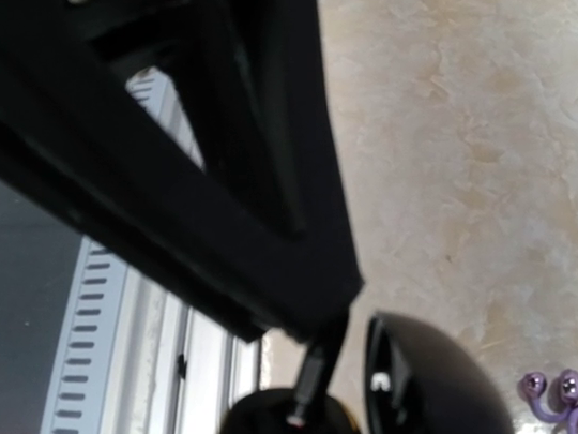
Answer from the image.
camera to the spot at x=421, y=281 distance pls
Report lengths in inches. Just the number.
11.9

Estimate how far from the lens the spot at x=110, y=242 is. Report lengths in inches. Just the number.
3.6

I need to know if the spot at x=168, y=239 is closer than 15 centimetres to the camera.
yes

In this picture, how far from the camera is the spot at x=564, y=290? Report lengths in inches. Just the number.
11.1

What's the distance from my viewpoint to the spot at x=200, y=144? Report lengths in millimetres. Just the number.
111

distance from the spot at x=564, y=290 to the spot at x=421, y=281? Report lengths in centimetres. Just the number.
8.1

